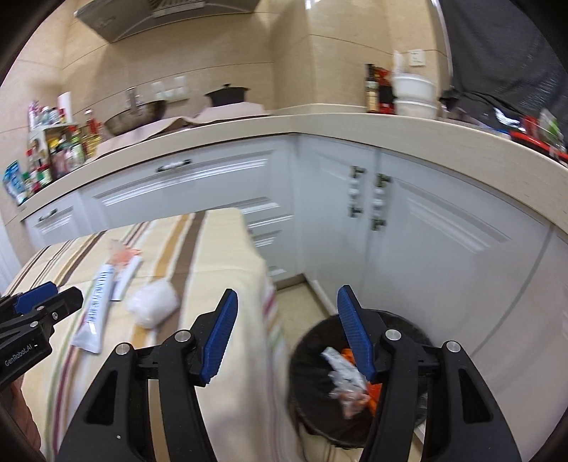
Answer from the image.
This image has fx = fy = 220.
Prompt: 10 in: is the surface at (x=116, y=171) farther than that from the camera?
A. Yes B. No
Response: A

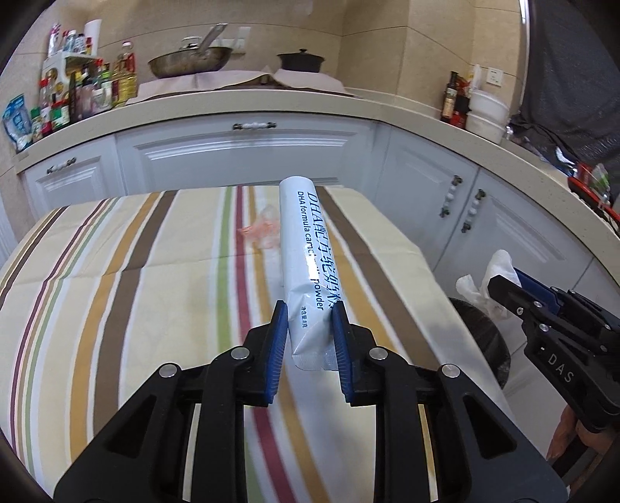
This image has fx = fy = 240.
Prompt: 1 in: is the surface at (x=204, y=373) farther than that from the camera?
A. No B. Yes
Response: B

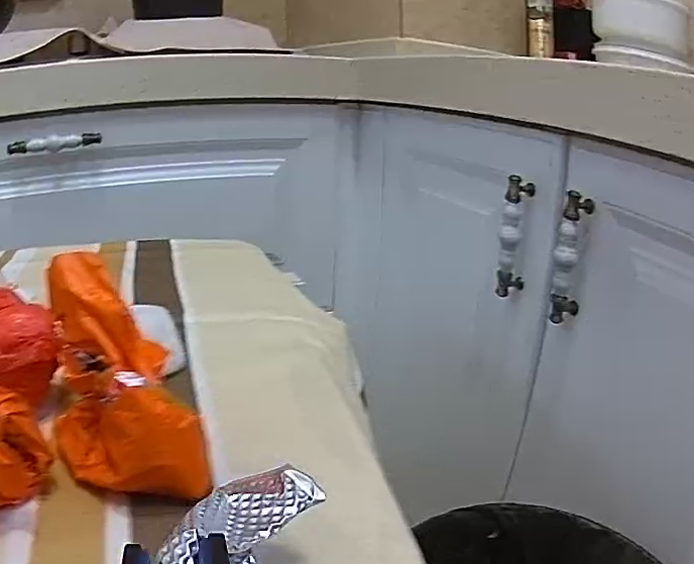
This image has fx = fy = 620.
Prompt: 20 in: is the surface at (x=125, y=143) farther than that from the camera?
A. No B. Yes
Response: B

